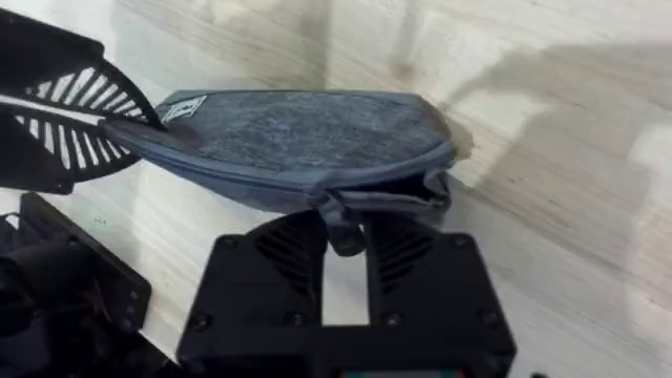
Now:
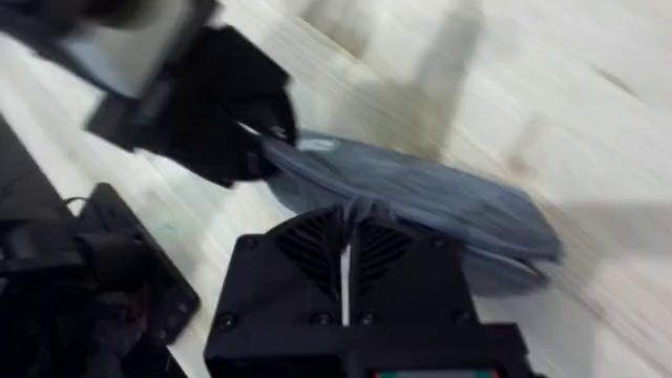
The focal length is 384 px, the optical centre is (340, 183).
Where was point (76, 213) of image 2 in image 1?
[16, 227]
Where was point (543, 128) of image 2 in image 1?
[422, 20]
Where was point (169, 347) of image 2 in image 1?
[141, 331]
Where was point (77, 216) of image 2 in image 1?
[18, 229]
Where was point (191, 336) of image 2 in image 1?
[154, 318]
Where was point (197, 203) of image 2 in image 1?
[115, 191]
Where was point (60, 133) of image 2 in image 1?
out of view
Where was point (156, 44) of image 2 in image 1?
out of view
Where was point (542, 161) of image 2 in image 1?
[428, 59]
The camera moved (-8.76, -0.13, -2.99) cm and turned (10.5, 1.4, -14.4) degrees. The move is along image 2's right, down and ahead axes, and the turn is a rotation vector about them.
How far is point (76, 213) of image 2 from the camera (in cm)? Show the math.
In image 1: (16, 227)
Lens distortion: small
Without the rotation = (16, 227) rotated by (-10.5, -1.4, 14.4) degrees = (-16, 213)
Shift in x = -16 − 76 = -92 px
Pixels from centre = -16 − 340 = -356 px
Depth = (focal length × move right − pixels from centre × move ahead) ÷ shift = (384 × (-8.76) − (-356) × (-2.99)) ÷ (-92) = (-3363.84 − 1064.44) ÷ (-92) = -4428.28 ÷ (-92) = 48.1 cm
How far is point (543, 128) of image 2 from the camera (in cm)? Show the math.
In image 1: (422, 20)
Lens distortion: small
Without the rotation = (422, 20) rotated by (-10.5, -1.4, 14.4) degrees = (436, 120)
Shift in x = 436 − 543 = -107 px
Pixels from centre = 436 − 340 = 96 px
Depth = (focal length × move right − pixels from centre × move ahead) ÷ shift = (384 × (-8.76) − 96 × (-2.99)) ÷ (-107) = (-3363.84 − (-287.04)) ÷ (-107) = -3076.8 ÷ (-107) = 28.8 cm
